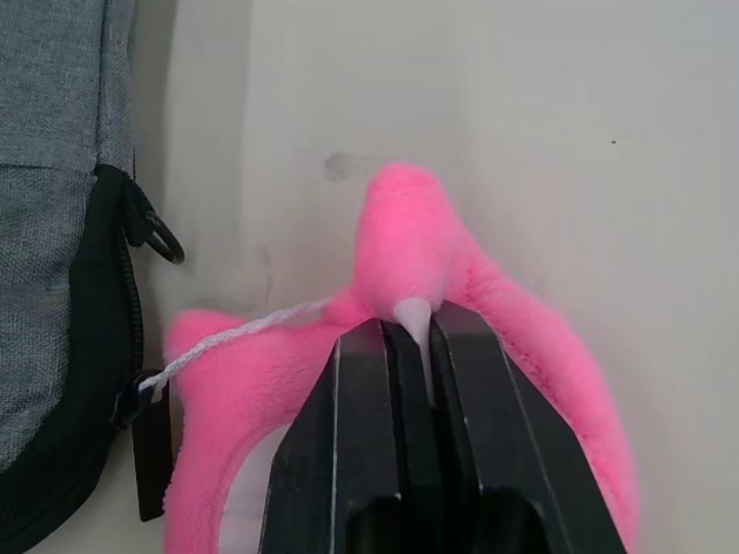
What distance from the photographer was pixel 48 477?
3.96 inches

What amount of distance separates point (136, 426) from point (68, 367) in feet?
0.068

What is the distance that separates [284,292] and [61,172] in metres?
0.058

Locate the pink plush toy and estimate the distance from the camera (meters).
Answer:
(408,227), 0.095 meters

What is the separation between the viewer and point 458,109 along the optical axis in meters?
0.160

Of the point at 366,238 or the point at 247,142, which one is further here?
the point at 247,142

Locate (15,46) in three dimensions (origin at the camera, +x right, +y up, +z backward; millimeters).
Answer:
(-84, 55, -126)

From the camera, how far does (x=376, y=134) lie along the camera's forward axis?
0.156 metres

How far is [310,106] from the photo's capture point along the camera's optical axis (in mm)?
160

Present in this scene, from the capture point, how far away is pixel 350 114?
15.8 centimetres

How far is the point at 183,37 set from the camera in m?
0.164

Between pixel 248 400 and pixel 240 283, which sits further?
pixel 240 283

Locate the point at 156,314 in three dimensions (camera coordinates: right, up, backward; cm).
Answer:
(-5.4, -1.0, -13.7)

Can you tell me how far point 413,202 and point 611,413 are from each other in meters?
0.050

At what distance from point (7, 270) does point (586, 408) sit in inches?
4.51

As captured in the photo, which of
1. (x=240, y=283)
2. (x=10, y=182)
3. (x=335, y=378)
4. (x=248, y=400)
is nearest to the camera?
(x=335, y=378)

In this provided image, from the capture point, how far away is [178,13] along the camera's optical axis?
0.164 m

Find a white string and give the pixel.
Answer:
(244,330)

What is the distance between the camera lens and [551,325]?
10.1cm
